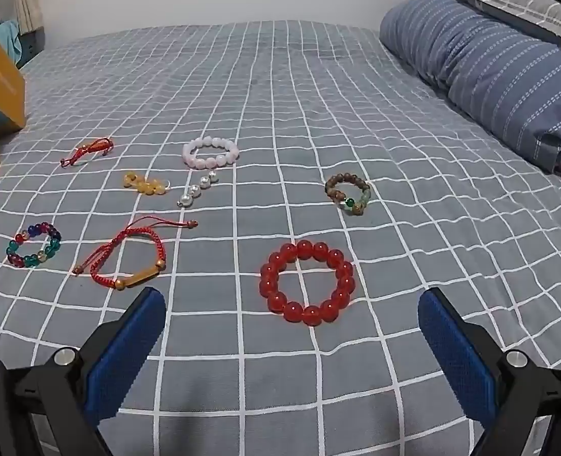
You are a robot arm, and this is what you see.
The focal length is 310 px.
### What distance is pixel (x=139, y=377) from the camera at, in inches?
6.3in

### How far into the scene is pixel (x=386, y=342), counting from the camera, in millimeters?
189mm

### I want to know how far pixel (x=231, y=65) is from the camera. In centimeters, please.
72.3cm

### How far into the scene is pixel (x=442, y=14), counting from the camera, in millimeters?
581mm

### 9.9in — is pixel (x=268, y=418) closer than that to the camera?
Yep

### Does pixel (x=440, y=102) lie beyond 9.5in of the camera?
Yep

